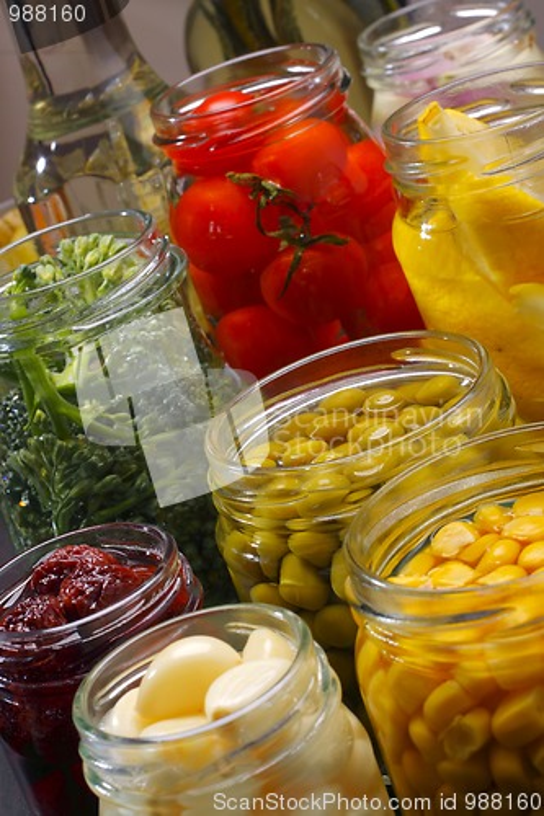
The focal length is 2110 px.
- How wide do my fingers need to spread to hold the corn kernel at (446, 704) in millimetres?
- The corn kernel at (446, 704): about 8 mm.
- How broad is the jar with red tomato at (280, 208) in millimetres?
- 71 mm or so.
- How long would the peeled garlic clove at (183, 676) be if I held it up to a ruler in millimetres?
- Around 26 mm long.
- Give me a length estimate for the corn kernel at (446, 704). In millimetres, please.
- 11 mm end to end.
